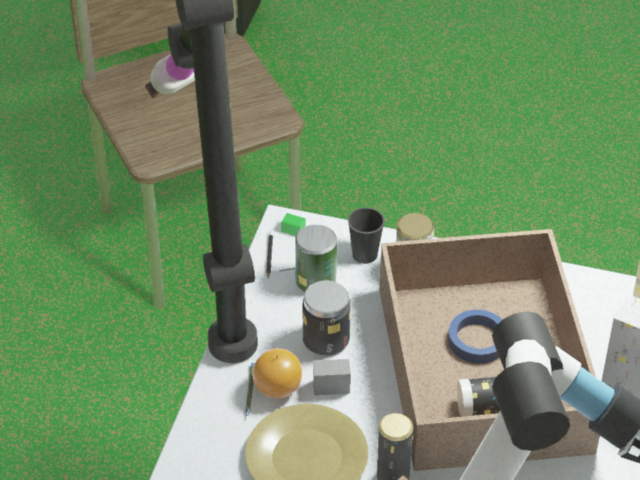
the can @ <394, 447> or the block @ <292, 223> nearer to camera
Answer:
can
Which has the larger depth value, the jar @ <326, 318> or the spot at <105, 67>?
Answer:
spot at <105, 67>
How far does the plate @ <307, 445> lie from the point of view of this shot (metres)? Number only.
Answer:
2.66
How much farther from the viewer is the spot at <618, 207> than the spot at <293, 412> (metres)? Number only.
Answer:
1.68
